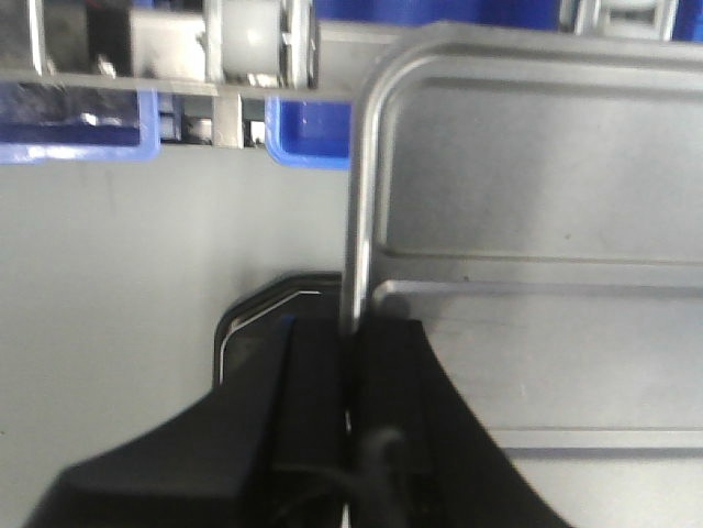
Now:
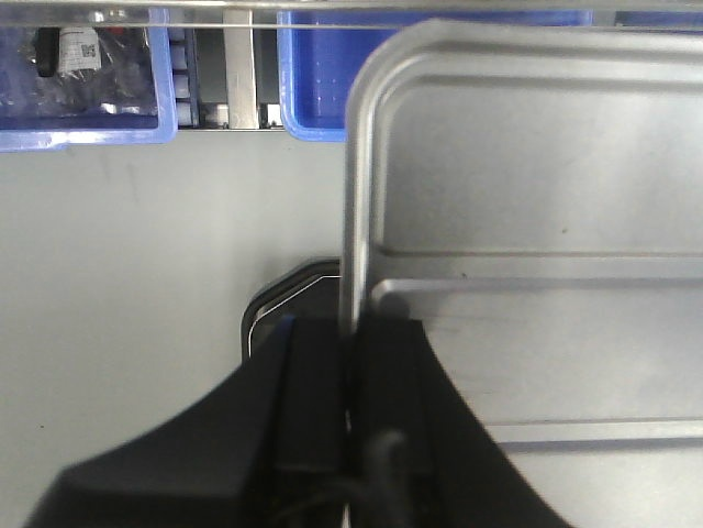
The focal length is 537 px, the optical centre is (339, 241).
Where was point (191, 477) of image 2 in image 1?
on the gripper
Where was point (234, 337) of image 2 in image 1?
[207, 347]
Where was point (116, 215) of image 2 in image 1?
[92, 222]
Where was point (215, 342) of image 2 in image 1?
[188, 354]
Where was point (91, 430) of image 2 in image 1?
[55, 439]
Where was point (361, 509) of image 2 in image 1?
on the gripper
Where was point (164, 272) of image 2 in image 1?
[138, 282]
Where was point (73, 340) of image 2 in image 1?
[40, 347]
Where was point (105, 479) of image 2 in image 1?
on the gripper
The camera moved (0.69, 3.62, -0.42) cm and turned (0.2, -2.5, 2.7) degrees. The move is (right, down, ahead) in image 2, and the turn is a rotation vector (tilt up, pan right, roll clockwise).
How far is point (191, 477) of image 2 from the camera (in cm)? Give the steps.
Same point in image 1: it moves with the camera, so can't triangulate
Depth by eye ≈ 6.0 cm
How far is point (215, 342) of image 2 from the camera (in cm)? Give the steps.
Same point in image 1: (188, 354)
Lens distortion: small
Without the rotation = (188, 354) rotated by (-0.2, 2.5, -2.7) degrees = (218, 361)
Disparity in y = 361 - 342 = 19 px
Pixels from centre = 361 - 241 = 120 px
Depth = (focal length · move down - pixels from centre · move ahead) / disparity = (537 · 3.62 - 120 · (-0.42)) / 19 = (1943.94 - (-50.4)) / 19 = 1994.34 / 19 = 105.0 cm
